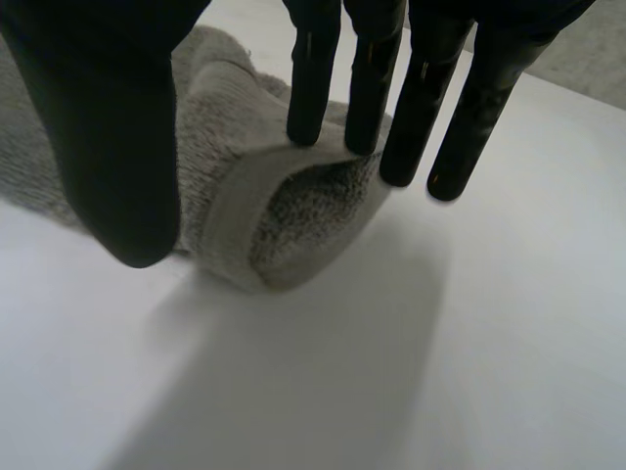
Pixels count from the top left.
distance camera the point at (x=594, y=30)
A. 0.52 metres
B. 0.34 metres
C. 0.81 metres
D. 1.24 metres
A
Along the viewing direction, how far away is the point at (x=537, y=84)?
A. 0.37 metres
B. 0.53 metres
B
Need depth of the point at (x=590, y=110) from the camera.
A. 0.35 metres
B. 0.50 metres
B
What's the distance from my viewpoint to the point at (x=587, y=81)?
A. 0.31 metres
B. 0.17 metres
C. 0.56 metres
C
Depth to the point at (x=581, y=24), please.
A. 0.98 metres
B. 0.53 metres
B
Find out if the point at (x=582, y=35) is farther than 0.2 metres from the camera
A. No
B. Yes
B
